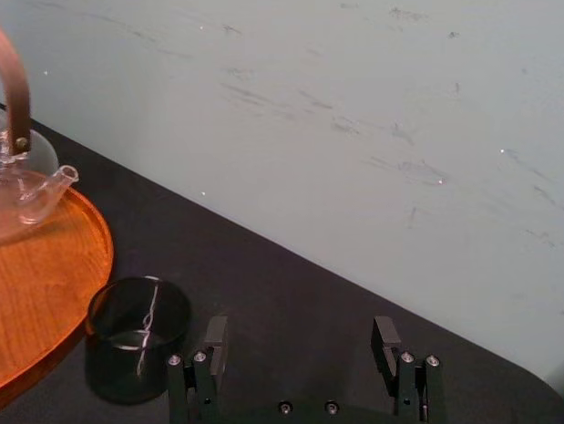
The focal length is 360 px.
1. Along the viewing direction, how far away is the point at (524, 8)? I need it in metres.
~0.293 metres
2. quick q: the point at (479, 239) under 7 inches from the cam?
nope
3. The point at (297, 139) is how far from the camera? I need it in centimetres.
~41.1 centimetres
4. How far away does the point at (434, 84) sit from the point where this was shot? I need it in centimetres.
~33.8 centimetres
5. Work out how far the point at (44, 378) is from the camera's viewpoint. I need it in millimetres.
~237 millimetres
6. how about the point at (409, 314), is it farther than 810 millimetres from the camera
nope
